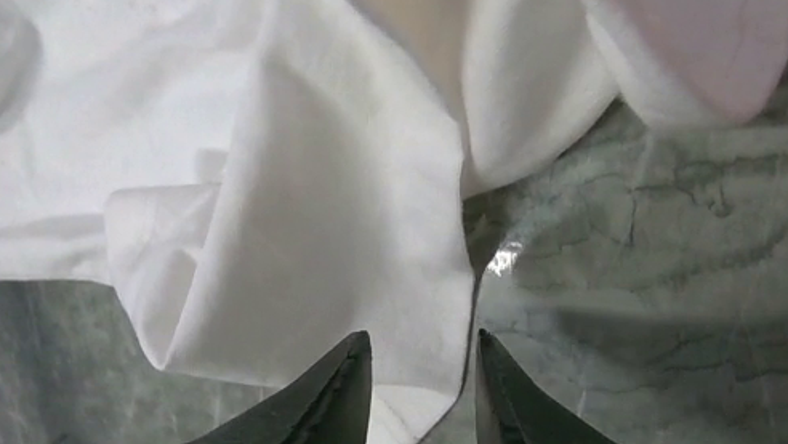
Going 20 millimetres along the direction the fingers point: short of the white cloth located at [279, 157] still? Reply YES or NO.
YES
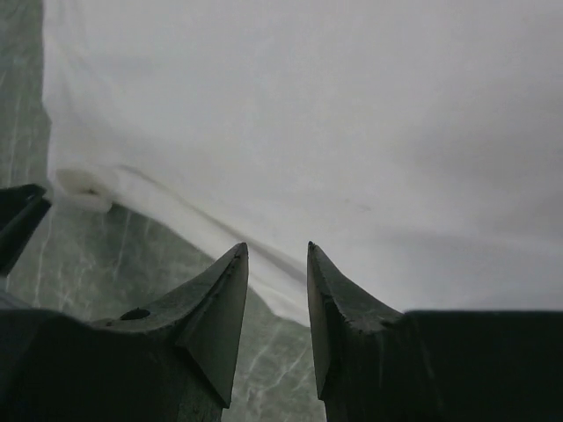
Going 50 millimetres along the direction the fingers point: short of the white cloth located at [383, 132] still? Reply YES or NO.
YES
